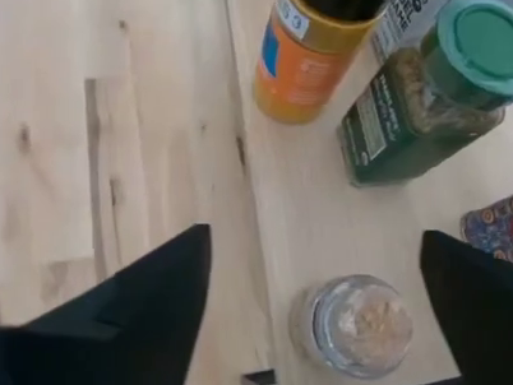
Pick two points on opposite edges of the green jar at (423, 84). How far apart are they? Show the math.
Actual size ≈ 5.0 cm
Endpoints: (394, 52), (473, 138)
Apparent size = √((473 - 394)² + (138 - 52)²) = 117 px
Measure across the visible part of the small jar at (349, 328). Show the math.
Actual size ≈ 3.8 cm
Endpoints: (332, 368), (373, 277)
Apparent size = √((373 - 332)² + (368 - 277)²) = 100 px
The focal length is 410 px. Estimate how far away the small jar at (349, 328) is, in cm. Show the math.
Depth = focal length · actual size / apparent size = 410 · 3.8 / 100 = 15.6 cm
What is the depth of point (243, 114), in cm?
24.1
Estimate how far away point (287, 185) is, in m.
0.23
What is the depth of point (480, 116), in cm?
16.1
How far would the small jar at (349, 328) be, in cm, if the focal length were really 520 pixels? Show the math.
Depth = focal length · actual size / apparent size = 520 · 3.8 / 100 = 19.8 cm
